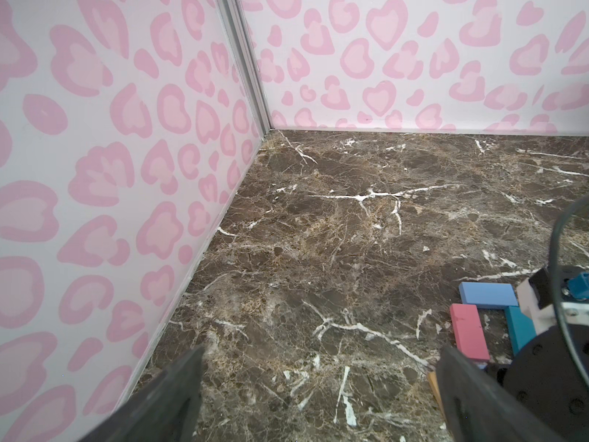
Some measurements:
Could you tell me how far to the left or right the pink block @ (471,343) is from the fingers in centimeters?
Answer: right by 18.0 cm
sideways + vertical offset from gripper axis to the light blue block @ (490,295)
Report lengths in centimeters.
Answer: right by 22.2 cm and down by 13.8 cm
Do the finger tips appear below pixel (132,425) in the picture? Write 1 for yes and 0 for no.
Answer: 0
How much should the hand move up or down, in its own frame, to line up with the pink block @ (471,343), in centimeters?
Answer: down by 16.5 cm
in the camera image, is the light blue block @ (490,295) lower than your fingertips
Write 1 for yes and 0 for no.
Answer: 0
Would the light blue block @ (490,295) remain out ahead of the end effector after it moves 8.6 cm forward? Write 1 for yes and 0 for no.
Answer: 1
